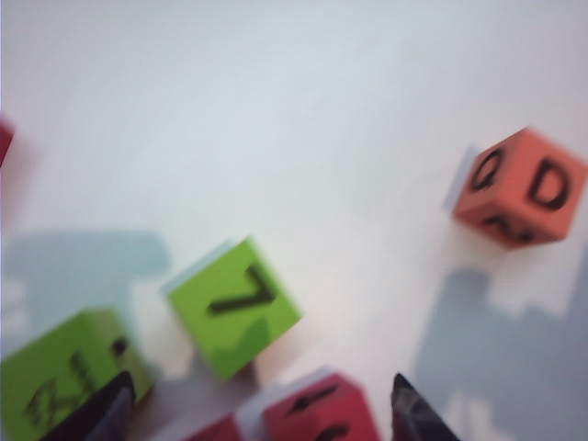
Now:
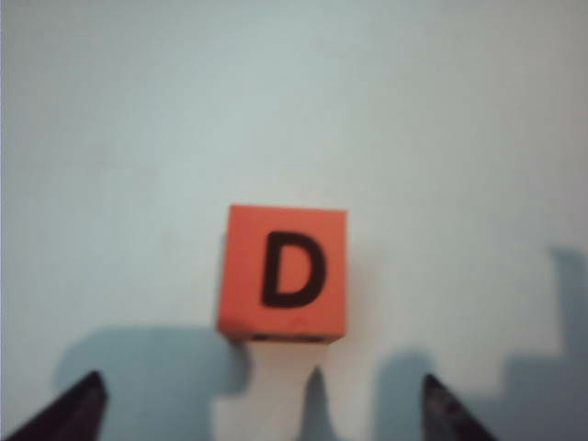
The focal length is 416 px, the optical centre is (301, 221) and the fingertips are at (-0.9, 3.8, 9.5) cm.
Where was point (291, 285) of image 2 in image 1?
[545, 196]
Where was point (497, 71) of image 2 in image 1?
out of view
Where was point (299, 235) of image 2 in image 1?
[559, 166]
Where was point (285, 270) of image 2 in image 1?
[544, 185]
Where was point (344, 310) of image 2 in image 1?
[571, 224]
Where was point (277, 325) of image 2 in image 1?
[529, 218]
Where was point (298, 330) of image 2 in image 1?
[540, 225]
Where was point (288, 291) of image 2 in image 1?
[541, 199]
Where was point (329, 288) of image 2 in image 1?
[567, 206]
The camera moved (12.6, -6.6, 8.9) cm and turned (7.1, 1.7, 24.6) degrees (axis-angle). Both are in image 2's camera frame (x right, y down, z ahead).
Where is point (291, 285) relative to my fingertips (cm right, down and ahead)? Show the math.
In image 1: (545, 196)
Lens distortion: small
With the camera's turn undone = (545, 196) rotated by (-7.1, -1.7, -24.6) degrees = (505, 152)
Shift in x = 505 - 291 = 214 px
Pixels from centre = 505 - 301 = 204 px
Depth = (focal length · move right - pixels from centre · move ahead) / shift = (416 · 12.6 - 204 · 8.9) / 214 = (5241.6 - 1815.6) / 214 = 3426 / 214 = 16.0 cm
Right of the camera = (x - centre x) · depth / focal length = (291 - 301) · 16.0 / 416 = -0.4 cm
Down from the camera = (y - centre y) · depth / focal length = (285 - 221) · 16.0 / 416 = 2.5 cm
From the fingertips = (right, down, depth) - fingertips = (-0.4, 2.5, 16.0) - (-0.9, 3.8, 9.5) = (0.5, -1.3, 6.5) cm
If I closed now, would that point be between the fingertips? no
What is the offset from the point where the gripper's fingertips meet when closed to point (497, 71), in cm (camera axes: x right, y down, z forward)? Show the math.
In image 1: out of view, so can't triangulate
Estimated depth ≈ 27.1 cm
Right of the camera ≈ 12.6 cm
Down from the camera ≈ -9.7 cm
From the fingertips = (right, down, depth) - fingertips = (12.6, -9.7, 27.1) - (-0.9, 3.8, 9.5) = (13.5, -13.5, 17.6) cm
If I closed now, would that point be between the fingertips? no
